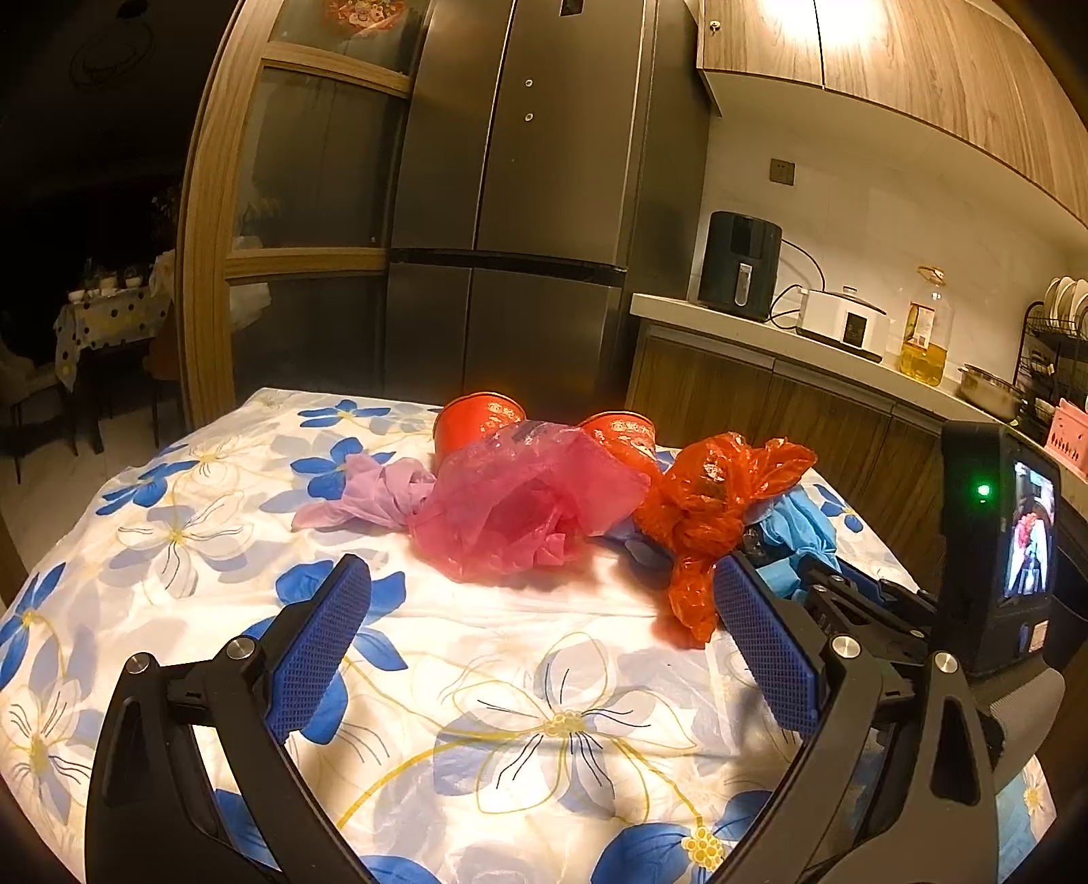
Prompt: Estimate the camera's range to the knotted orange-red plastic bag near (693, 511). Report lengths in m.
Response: 0.209 m

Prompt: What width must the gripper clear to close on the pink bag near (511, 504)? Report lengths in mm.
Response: 78 mm

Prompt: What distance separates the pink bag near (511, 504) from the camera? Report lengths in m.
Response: 0.217 m

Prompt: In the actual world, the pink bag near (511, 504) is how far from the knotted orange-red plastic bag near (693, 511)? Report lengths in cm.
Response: 9.5 cm

